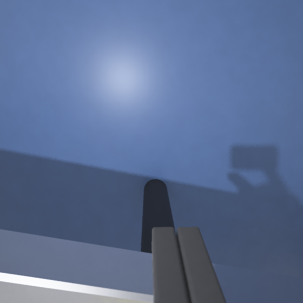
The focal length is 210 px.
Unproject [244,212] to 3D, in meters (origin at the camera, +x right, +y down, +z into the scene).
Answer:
(0.375, 0.247, 0.825)

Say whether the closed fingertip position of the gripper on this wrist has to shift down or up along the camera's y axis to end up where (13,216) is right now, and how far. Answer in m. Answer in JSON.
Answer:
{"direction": "down", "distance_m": 0.229}

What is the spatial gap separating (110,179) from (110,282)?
69.7cm

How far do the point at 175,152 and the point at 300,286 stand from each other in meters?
0.64

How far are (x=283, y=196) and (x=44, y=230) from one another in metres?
0.97

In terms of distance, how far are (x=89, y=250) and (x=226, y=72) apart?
2.330 ft

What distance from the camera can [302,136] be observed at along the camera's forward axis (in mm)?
744

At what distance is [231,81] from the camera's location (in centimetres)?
69.0

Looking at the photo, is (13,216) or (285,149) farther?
(13,216)

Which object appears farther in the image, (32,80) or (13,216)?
(13,216)

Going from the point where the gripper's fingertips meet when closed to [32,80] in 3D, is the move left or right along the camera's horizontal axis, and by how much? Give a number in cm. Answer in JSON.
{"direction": "left", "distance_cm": 40.2}

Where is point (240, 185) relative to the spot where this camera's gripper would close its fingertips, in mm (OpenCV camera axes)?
(337, 102, 719)

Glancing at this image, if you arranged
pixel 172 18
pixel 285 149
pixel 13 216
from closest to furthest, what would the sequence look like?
pixel 172 18 → pixel 285 149 → pixel 13 216

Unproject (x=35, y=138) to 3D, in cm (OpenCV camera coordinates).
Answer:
(-41.2, -4.5, 73.4)

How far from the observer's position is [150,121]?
72.3 cm

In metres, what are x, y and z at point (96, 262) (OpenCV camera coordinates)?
(-0.029, 0.058, 0.107)

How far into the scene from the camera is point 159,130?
0.73m

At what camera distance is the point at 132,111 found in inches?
28.06

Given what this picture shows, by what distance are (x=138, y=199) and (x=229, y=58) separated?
0.59 m

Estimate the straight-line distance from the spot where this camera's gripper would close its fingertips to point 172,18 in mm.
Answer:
720

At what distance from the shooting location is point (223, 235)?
0.85 metres

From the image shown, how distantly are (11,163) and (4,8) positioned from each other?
50.1 cm

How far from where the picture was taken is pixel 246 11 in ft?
2.09

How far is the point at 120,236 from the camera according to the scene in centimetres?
84.8

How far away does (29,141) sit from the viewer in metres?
0.73

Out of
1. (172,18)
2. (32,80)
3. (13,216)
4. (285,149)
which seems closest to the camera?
(172,18)
